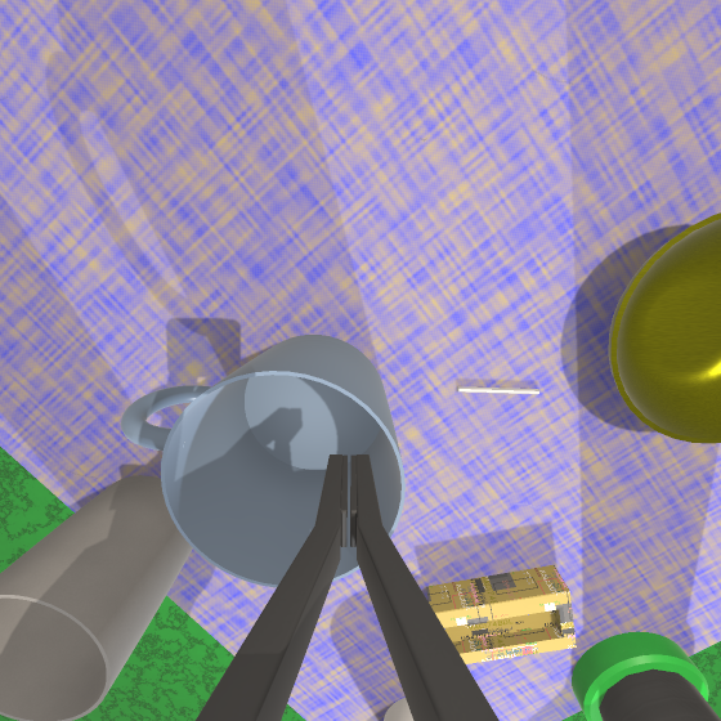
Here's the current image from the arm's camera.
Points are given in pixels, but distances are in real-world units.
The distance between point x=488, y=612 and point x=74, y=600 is 24.0 cm.
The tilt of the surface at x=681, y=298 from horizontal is 0°.
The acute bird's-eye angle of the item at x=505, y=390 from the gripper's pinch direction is 1°.
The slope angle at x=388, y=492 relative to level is 88°.
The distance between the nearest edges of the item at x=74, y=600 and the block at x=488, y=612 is 16.9 cm.
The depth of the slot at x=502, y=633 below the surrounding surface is 0.9 cm.
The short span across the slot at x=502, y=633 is 2.5 cm.
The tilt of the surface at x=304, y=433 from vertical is 90°.
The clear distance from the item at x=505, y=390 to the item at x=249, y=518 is 4.6 cm.
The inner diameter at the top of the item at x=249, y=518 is 9.5 cm.
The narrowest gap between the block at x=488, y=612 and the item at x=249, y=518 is 11.7 cm.
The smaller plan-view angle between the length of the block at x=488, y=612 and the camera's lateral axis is 13°.
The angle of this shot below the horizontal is 76°.
